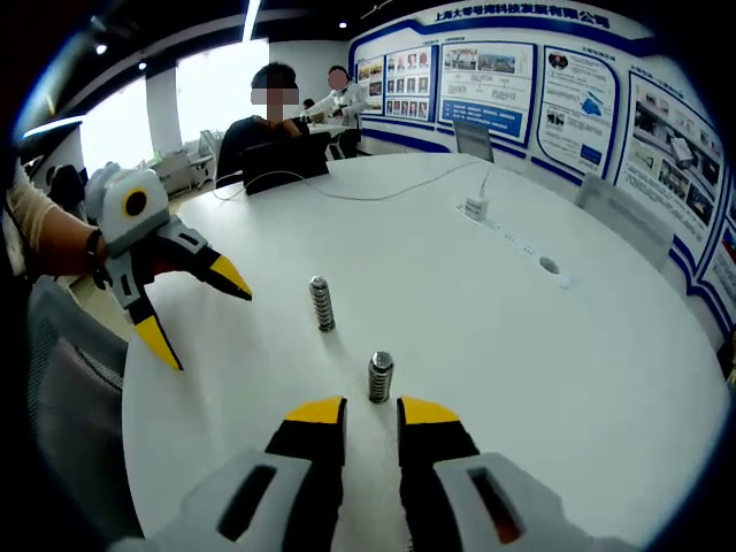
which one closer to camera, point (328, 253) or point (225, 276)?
point (225, 276)
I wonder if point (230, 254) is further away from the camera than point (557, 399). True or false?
true
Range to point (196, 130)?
~262.3 cm
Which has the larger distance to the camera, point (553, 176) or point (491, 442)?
point (553, 176)
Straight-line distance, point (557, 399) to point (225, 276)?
~31.5 cm
